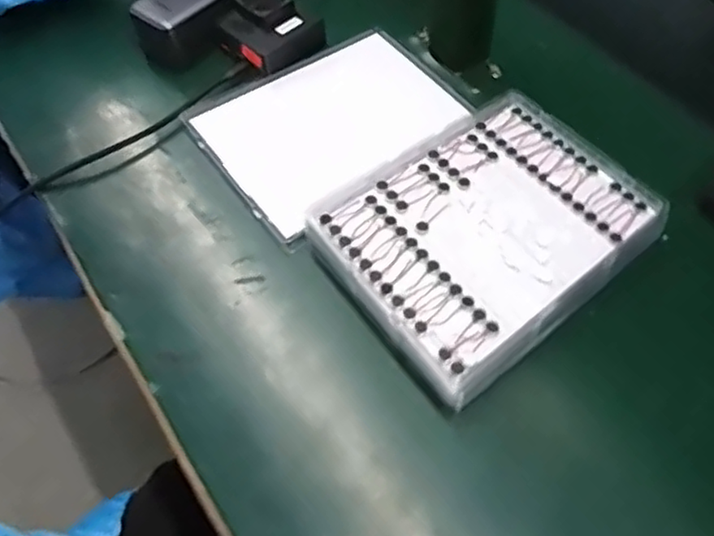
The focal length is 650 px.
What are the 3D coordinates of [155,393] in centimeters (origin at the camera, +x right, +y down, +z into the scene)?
(-12.5, 7.6, 44.7)

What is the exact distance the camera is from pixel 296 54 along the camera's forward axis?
598 millimetres

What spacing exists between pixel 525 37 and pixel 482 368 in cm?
42.3

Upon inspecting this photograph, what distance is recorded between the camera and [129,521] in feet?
1.877

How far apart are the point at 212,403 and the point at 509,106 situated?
12.57 inches

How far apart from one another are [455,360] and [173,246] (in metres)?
0.229

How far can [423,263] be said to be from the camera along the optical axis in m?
0.449

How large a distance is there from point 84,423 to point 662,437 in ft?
3.550

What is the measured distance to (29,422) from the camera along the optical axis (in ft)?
4.176

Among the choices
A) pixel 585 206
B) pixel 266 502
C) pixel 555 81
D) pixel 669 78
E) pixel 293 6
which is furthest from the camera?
pixel 669 78

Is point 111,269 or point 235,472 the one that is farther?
point 111,269

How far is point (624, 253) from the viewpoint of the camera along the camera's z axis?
44.6 cm

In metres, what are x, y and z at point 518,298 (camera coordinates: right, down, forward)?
(0.108, 0.020, 0.427)

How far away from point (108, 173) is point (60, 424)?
85.5 cm

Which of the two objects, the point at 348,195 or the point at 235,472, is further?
the point at 348,195

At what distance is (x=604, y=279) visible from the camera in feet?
1.478

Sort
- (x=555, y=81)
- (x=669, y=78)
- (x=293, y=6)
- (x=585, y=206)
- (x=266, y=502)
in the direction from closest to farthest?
1. (x=266, y=502)
2. (x=585, y=206)
3. (x=293, y=6)
4. (x=555, y=81)
5. (x=669, y=78)

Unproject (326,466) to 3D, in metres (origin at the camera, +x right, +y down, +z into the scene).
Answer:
(-0.016, 0.117, 0.417)

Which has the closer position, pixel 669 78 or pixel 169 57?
pixel 169 57

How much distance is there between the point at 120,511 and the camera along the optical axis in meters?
0.588

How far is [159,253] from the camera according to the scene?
502mm

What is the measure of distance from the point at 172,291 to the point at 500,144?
0.268 m

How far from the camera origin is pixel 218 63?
61.2cm
